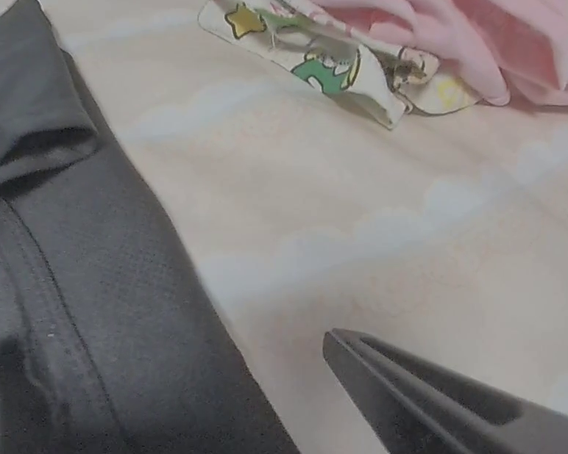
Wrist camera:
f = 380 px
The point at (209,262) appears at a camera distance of 11.6cm.
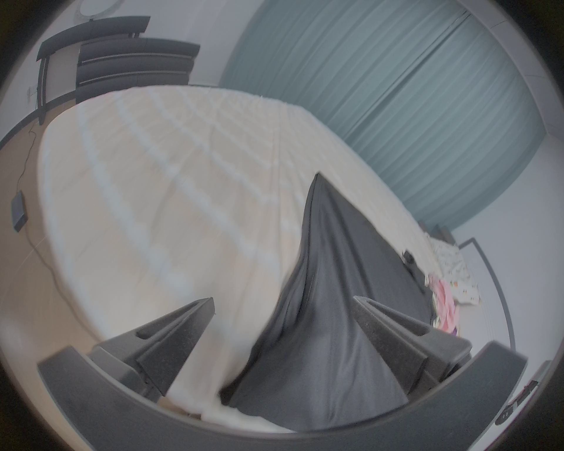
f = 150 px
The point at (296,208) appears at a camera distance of 24.1cm.
